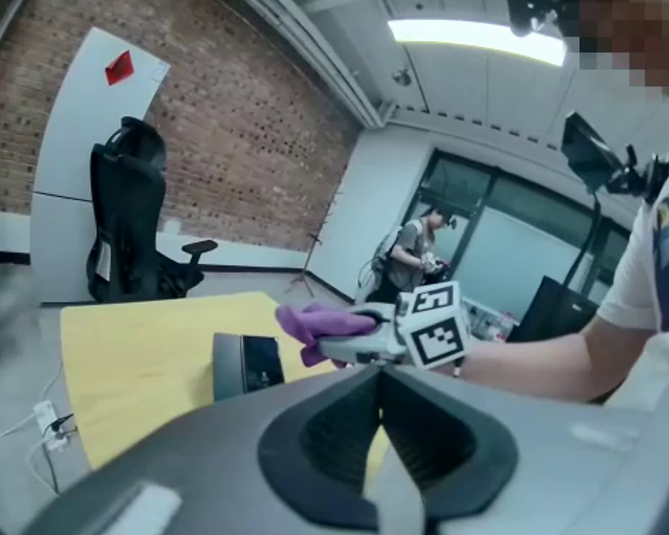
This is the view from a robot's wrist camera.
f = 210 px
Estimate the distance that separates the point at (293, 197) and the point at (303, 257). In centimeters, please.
~94.6cm

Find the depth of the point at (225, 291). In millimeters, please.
1985mm or so.

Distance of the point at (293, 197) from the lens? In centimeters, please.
Roughly 262.2cm from the viewpoint.

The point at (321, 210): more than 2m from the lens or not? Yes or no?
Yes

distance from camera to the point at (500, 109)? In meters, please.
Roughly 1.468m.

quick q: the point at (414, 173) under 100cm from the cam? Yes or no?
No

